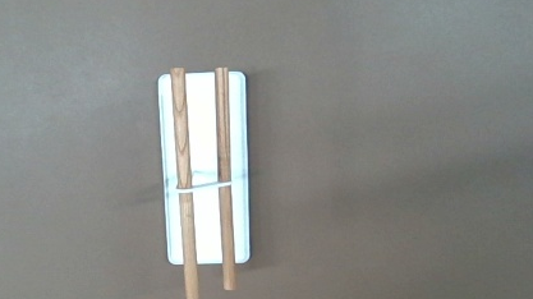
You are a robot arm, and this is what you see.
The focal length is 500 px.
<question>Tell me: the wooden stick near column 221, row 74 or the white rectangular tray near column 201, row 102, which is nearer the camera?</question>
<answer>the wooden stick</answer>
